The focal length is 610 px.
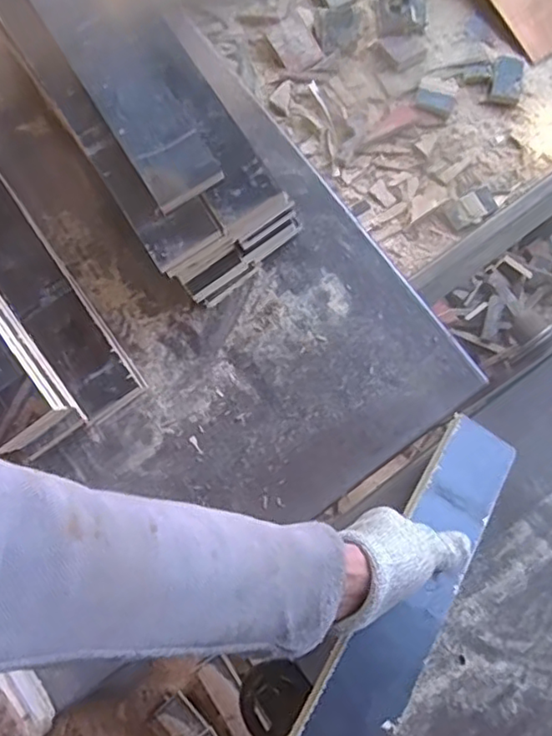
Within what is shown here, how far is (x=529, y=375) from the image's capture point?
0.62 m

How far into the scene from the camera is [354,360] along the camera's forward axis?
0.62m

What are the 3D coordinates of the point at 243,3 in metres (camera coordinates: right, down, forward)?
(-0.041, -0.459, 0.763)

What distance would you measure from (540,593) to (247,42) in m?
0.71

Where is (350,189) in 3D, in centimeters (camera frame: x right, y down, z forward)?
(8.8, -21.1, 71.9)

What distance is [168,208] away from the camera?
53.4 centimetres

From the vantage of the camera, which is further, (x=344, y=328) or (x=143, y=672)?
(x=143, y=672)

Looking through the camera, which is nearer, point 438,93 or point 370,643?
point 370,643

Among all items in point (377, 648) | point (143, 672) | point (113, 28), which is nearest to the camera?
point (377, 648)

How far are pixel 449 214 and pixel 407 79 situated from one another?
19.0cm

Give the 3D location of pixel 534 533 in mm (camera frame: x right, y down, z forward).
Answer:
(247, 158, 584)

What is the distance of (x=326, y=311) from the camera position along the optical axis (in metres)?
0.63

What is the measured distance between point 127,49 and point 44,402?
1.090 ft

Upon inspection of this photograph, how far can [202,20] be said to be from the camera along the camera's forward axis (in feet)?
2.49

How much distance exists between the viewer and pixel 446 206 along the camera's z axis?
0.70 metres

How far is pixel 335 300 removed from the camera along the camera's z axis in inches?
24.79

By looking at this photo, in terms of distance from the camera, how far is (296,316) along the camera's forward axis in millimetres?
631

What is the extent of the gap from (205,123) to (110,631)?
0.42m

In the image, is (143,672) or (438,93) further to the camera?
(143,672)

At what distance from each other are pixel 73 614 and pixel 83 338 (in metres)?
0.35

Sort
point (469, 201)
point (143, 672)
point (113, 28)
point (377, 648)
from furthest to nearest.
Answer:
1. point (143, 672)
2. point (469, 201)
3. point (113, 28)
4. point (377, 648)

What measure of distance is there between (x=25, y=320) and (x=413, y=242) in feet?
1.40

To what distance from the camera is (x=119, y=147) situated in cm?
54.8
